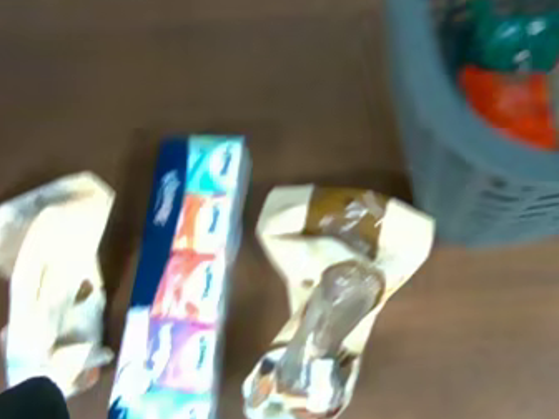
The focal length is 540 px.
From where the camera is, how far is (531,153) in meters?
0.217

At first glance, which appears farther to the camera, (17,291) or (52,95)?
(52,95)

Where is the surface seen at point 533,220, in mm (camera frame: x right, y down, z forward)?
(183, 8, 367)

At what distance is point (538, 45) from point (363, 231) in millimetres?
216

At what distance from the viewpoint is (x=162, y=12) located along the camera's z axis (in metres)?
0.618

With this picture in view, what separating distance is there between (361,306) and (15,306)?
0.894 ft

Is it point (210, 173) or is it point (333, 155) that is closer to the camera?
point (210, 173)

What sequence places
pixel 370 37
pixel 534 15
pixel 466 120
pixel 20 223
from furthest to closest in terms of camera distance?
pixel 370 37, pixel 20 223, pixel 534 15, pixel 466 120

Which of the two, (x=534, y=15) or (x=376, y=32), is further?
(x=376, y=32)

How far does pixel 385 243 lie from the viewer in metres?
0.454

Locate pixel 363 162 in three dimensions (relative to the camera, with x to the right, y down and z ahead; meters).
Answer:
(0.084, -0.047, 0.527)

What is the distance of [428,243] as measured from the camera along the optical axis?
1.464 feet

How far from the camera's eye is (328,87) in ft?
1.842

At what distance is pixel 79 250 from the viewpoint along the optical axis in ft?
1.558

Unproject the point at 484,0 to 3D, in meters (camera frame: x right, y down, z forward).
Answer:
(0.191, -0.195, 0.482)

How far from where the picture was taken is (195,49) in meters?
0.596

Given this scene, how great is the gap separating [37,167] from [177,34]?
0.198m

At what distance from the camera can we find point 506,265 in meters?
0.473

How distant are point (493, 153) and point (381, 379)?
0.950 ft

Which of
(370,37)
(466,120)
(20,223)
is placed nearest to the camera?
(466,120)

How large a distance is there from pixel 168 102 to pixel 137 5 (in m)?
0.132

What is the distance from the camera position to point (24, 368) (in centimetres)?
44.0

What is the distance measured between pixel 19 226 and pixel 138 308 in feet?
0.519
